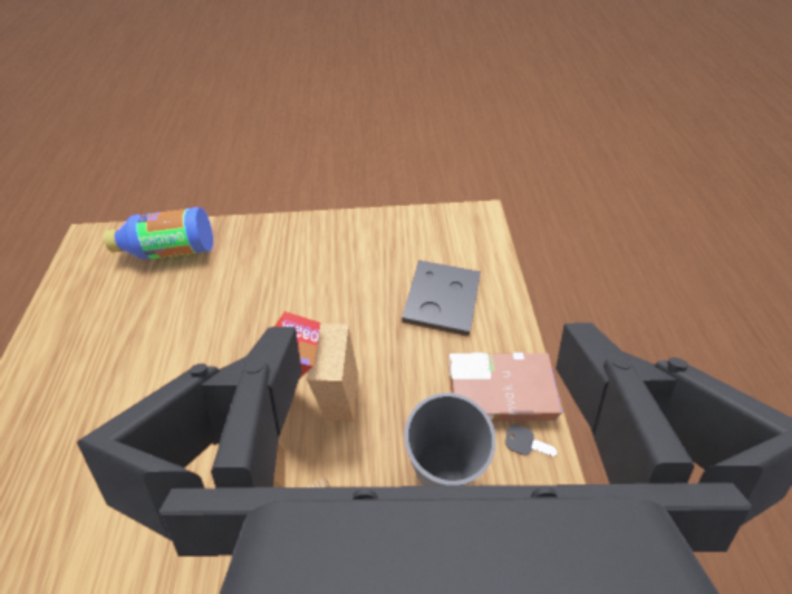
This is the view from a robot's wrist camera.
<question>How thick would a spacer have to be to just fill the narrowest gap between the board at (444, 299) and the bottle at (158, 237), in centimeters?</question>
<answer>28</answer>
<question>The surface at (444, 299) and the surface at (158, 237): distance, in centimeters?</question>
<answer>38</answer>
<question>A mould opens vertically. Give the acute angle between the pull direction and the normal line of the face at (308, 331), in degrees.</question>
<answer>32</answer>
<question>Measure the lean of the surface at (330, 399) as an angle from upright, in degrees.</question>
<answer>0</answer>
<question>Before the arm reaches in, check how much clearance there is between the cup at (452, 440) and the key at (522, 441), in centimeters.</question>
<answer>5</answer>
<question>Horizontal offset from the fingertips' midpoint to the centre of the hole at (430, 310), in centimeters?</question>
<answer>21</answer>
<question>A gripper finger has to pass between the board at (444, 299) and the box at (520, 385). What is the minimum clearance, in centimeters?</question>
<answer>4</answer>
